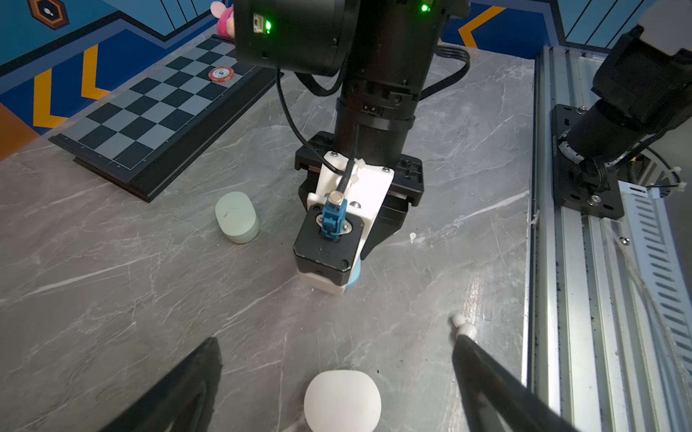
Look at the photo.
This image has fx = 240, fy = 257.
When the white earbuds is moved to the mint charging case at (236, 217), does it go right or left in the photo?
left
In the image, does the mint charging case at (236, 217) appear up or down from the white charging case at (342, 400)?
up
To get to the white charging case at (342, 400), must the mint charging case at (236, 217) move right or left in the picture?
right
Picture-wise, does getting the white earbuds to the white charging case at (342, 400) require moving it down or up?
down
